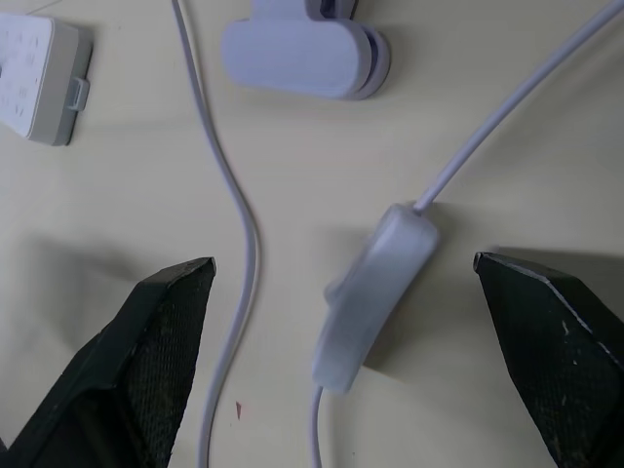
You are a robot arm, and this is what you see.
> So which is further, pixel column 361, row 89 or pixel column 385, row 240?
pixel column 361, row 89
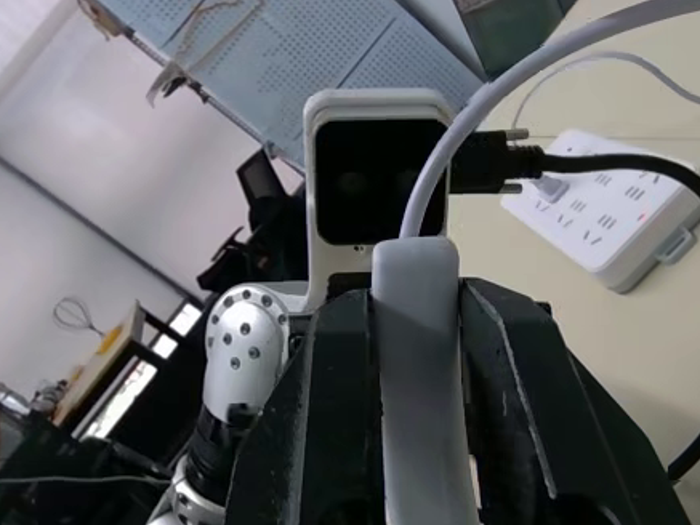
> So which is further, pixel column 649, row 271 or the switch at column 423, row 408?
pixel column 649, row 271
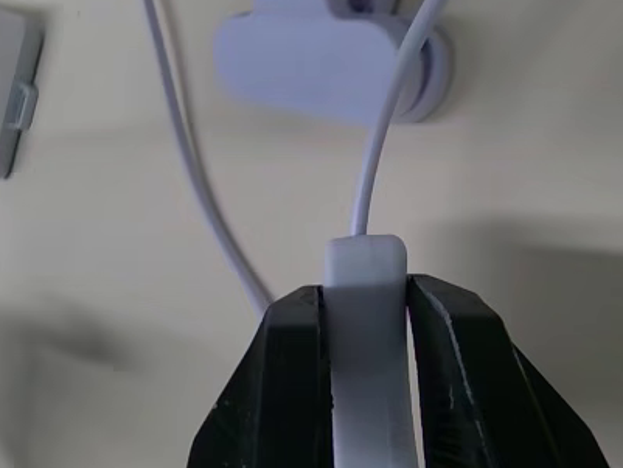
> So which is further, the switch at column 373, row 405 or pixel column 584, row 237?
pixel column 584, row 237
